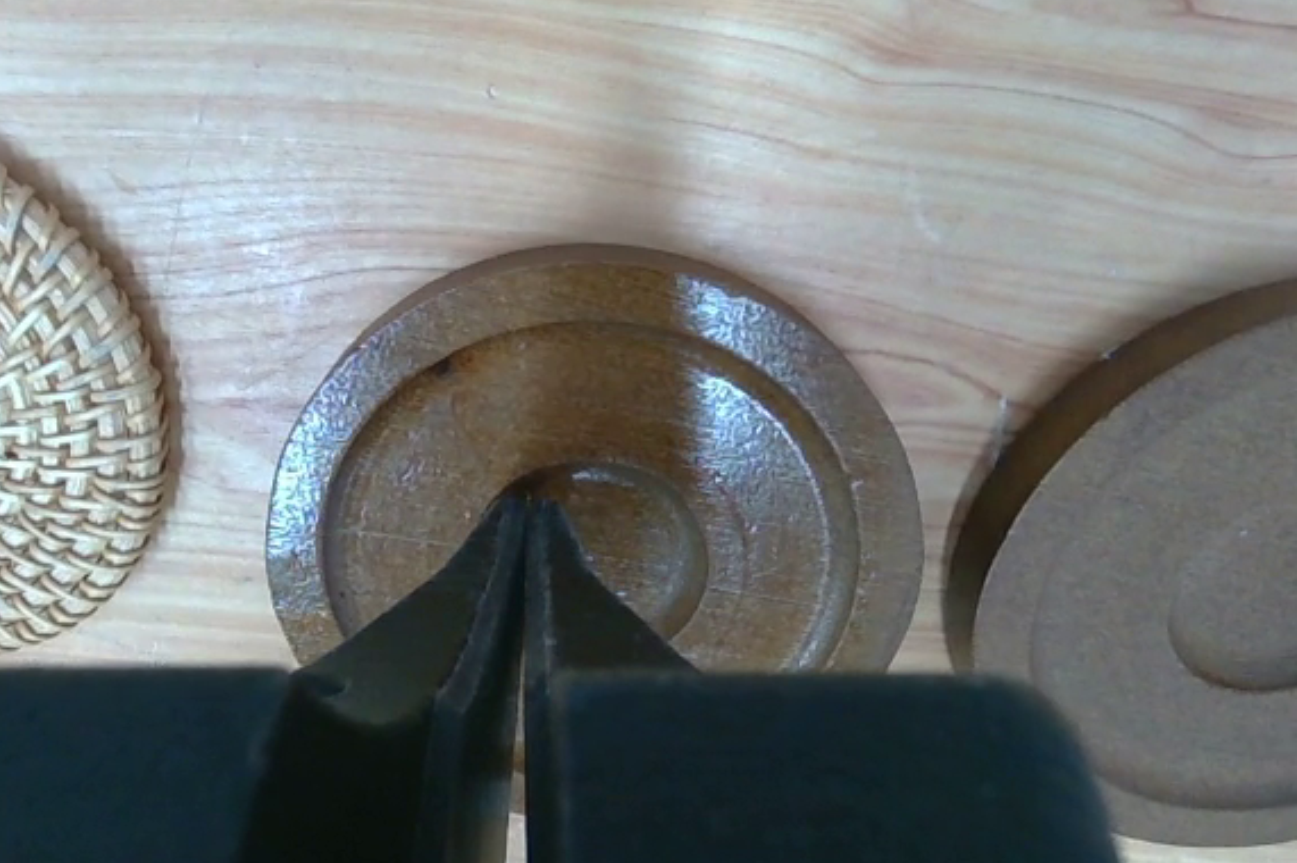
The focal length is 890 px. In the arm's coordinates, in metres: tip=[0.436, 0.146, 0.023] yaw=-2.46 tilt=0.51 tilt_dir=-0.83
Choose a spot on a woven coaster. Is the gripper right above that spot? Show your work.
Woven coaster: at (3, 384)
Spot straight below the gripper: (528, 506)
Error right in the picture ≈ -0.085 m
Error up in the picture ≈ 0.024 m
Picture right, in the arm's axes = (cos(yaw), sin(yaw)) = (cos(-2.46), sin(-2.46)) = (-0.777, -0.630)
Picture up, in the arm's axes = (-sin(yaw), cos(yaw)) = (0.630, -0.777)
Move = error right * picture right + error up * picture up = -0.085 * (-0.777, -0.630) + 0.024 * (0.630, -0.777) = (0.081, 0.035) m
New position = tip + move = (0.436, 0.146) + (0.081, 0.035) = (0.517, 0.181) m
Distance to move = sqrt(0.081^2 + 0.035^2) = 0.088 m
Lined up (within 0.02 m)? 0.088 >= 0.02, so no
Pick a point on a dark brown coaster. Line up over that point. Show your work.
Dark brown coaster: at (1127, 539)
Spot straight below the gripper: (528, 506)
Error right in the picture ≈ 0.099 m
Error up in the picture ≈ 0.001 m
Picture right, in the arm's axes = (cos(yaw), sin(yaw)) = (cos(-2.46), sin(-2.46)) = (-0.777, -0.630)
Picture up, in the arm's axes = (-sin(yaw), cos(yaw)) = (0.630, -0.777)
Move = error right * picture right + error up * picture up = 0.099 * (-0.777, -0.630) + 0.001 * (0.630, -0.777) = (-0.076, -0.063) m
New position = tip + move = (0.436, 0.146) + (-0.076, -0.063) = (0.360, 0.083) m
Distance to move = sqrt((-0.076)^2 + (-0.063)^2) = 0.099 m
Lined up before moving (within 0.02 m)? 0.099 >= 0.02, so no
